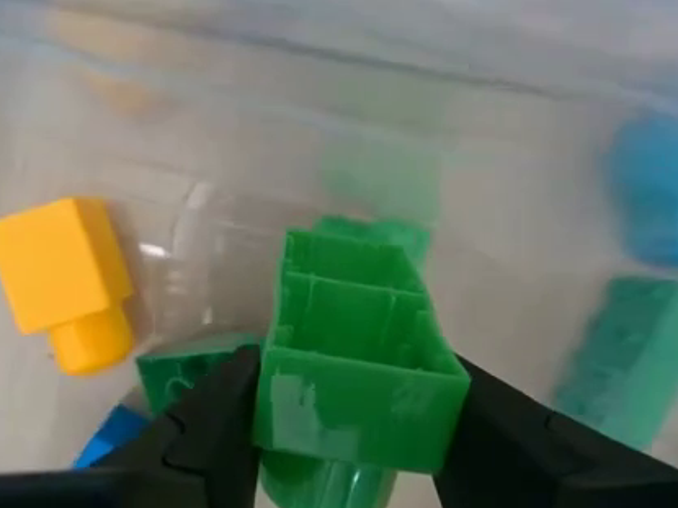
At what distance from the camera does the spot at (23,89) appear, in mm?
about 183 mm
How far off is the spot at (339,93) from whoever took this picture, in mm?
about 198 mm
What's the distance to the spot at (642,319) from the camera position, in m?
about 0.190 m
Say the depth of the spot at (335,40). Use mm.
about 197 mm
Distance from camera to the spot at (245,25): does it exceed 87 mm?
yep
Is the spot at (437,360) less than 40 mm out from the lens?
nope
